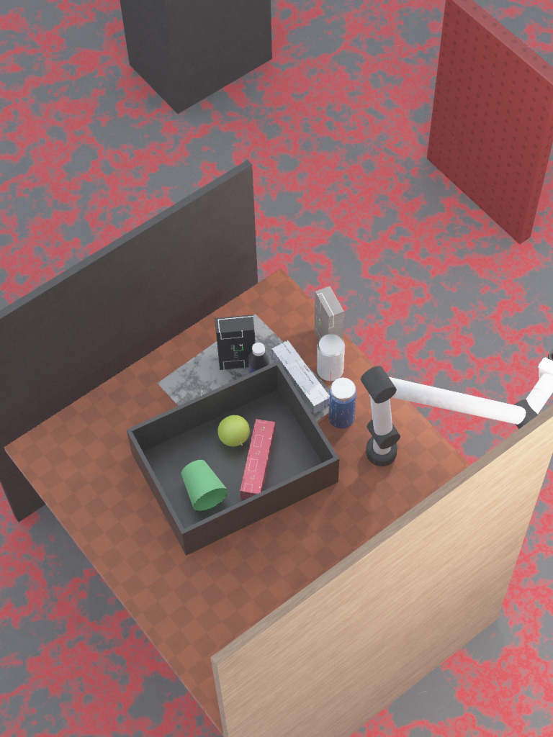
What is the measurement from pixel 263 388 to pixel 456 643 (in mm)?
889

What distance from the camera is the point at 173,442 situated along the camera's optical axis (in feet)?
10.973

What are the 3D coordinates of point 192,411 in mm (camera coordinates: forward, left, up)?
(3294, 199, -102)

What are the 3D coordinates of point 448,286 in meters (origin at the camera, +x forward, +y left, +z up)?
(4.333, -0.538, 0.255)

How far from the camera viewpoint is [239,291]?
382.2cm

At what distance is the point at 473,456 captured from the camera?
158.47 inches

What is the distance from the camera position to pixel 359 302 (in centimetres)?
430.8

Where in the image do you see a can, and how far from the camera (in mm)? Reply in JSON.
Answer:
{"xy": [330, 357], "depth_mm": 3330}

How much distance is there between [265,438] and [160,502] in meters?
0.294

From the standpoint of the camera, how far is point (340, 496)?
326.9 centimetres

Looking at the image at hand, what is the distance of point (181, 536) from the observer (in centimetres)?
311.3

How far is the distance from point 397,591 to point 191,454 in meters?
0.665

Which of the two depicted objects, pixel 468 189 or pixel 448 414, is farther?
pixel 468 189

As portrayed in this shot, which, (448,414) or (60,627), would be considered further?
(448,414)

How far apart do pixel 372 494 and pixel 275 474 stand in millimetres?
235

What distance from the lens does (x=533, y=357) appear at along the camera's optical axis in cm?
419.5

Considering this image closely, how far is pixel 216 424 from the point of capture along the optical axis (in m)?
3.368

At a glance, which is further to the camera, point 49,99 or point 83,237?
point 49,99
